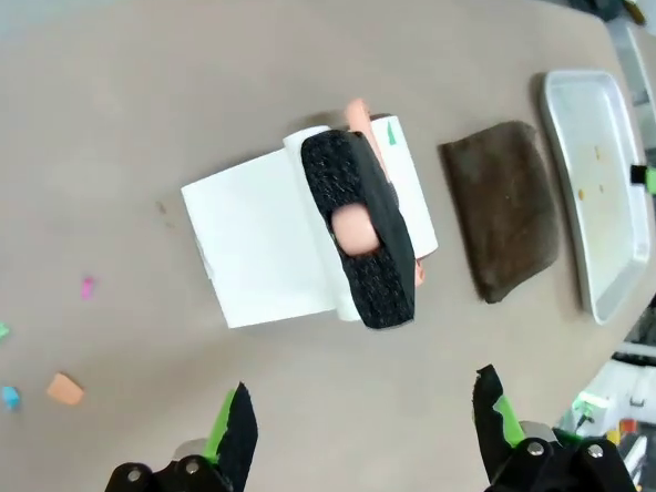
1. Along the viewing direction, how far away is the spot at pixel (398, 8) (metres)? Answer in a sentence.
From the lens, the spot at pixel (398, 8) is about 0.35 m away.
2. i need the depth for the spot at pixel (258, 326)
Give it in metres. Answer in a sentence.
The range from the camera to the spot at pixel (258, 326) is 0.28 m.
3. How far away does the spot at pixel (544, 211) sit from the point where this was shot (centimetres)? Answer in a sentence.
The distance between the lens and the spot at pixel (544, 211) is 41 cm.
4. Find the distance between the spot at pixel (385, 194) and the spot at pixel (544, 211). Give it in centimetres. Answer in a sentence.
The distance of the spot at pixel (385, 194) from the spot at pixel (544, 211) is about 33 cm.
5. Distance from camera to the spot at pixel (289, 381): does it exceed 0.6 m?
no
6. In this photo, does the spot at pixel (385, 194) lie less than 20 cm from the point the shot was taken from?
yes
